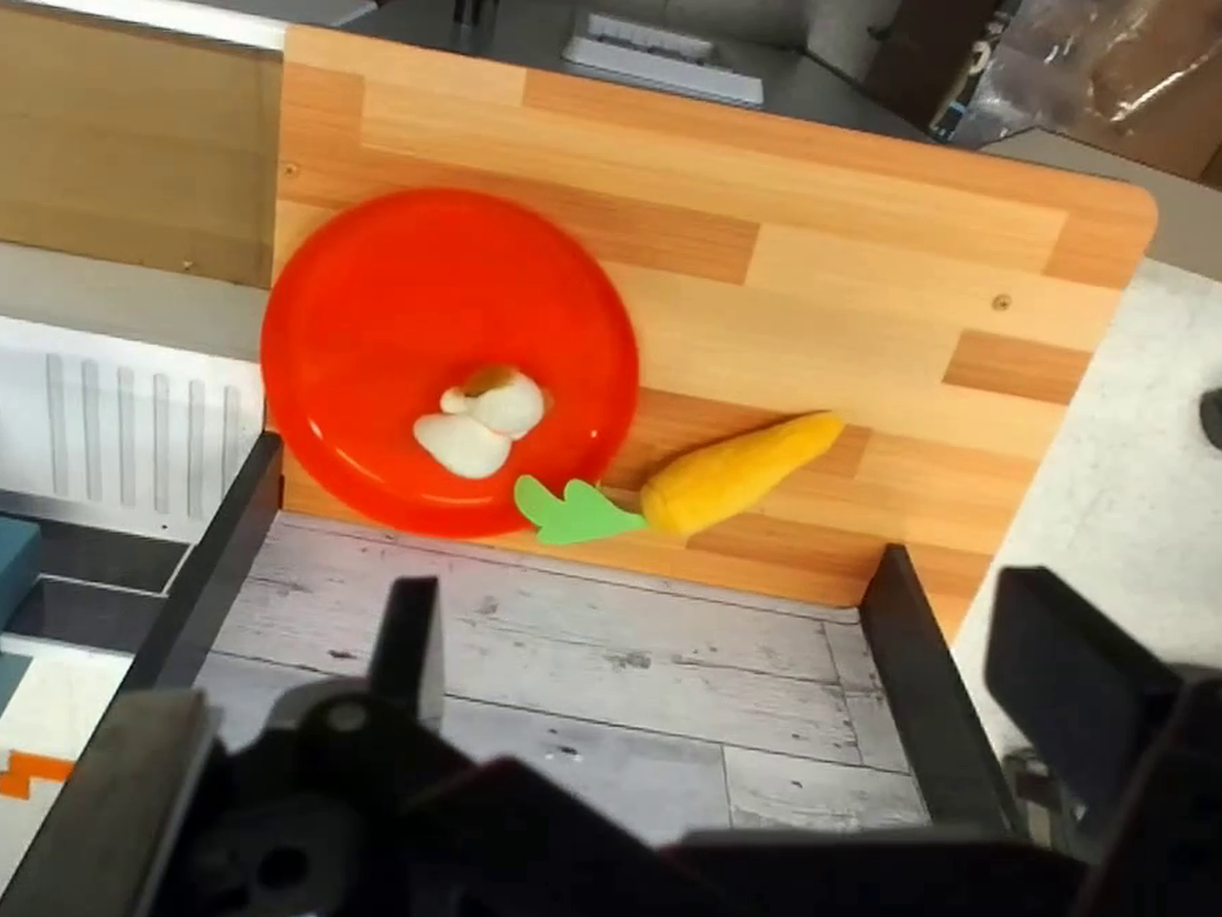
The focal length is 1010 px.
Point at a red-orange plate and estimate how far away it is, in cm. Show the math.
Position in the image: (385, 298)
Edges: (261, 364), (639, 364)
Size in pixels = 639 − 261 = 378 px
True size ≈ 18.9 cm
Distance from the camera = focal length × true size / size in pixels = 1010 × 18.9 / 378 = 50.5 cm
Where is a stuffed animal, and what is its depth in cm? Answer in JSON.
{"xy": [466, 446], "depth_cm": 48.8}
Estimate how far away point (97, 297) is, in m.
0.566
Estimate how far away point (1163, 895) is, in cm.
7.4
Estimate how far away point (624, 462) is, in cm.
52.7
